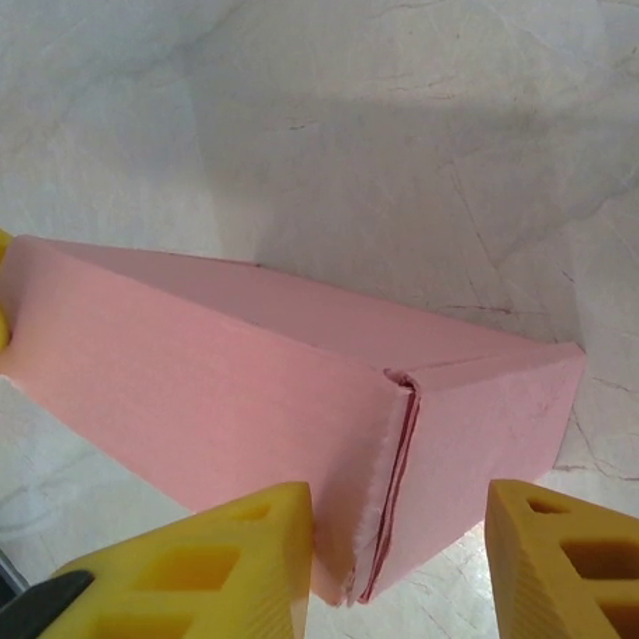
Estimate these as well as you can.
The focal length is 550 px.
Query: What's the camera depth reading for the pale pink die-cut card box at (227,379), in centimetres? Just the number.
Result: 11.1
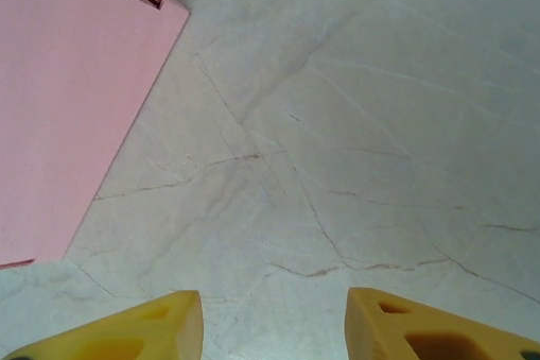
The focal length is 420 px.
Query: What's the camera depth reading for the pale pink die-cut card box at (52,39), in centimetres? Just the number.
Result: 15.0
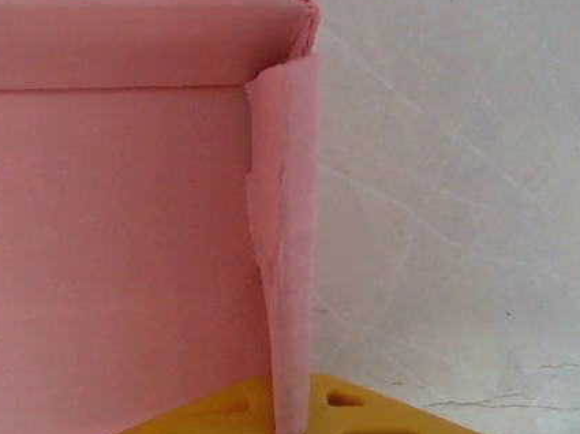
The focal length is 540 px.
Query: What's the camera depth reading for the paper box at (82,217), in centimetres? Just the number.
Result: 10.2
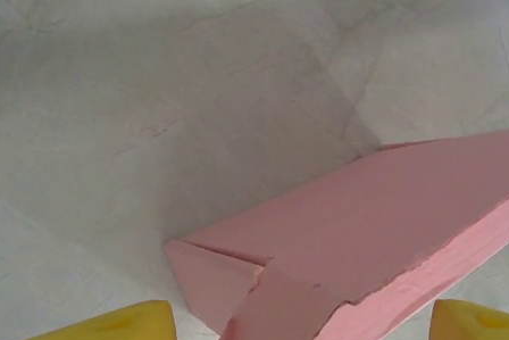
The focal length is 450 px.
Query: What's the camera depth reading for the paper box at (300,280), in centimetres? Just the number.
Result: 11.9
